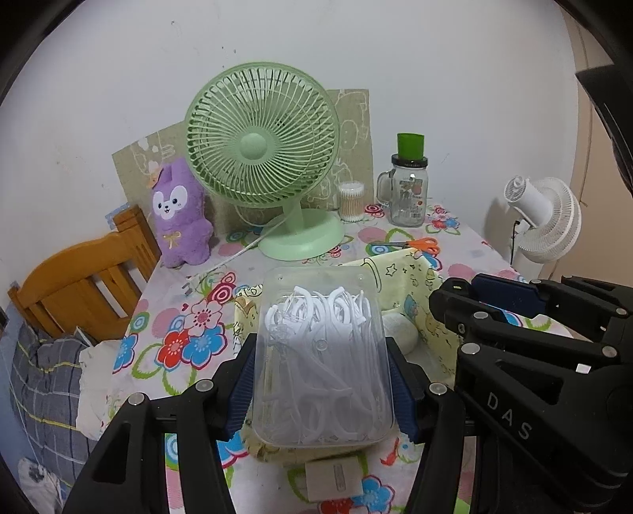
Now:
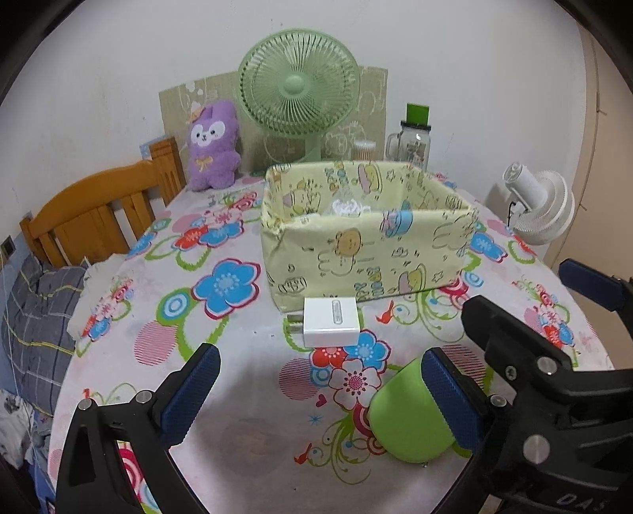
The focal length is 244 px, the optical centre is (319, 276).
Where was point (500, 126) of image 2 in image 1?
[496, 135]
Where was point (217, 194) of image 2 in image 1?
[192, 277]
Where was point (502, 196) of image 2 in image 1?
[503, 208]
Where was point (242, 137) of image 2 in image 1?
[211, 196]
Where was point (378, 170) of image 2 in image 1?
[375, 267]
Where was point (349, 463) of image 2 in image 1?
out of view
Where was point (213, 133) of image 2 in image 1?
[175, 201]
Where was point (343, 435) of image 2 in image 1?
out of view
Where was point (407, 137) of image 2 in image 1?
[400, 175]
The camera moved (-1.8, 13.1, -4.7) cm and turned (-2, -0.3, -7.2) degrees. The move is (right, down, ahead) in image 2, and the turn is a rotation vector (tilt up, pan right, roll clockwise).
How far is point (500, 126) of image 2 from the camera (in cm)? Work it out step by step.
In image 1: (496, 135)
Lens distortion: too large to triangulate
Depth ≈ 52.6 cm
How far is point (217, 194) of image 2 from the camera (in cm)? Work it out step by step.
In image 1: (192, 277)
Lens distortion: too large to triangulate
Depth ≈ 47.5 cm
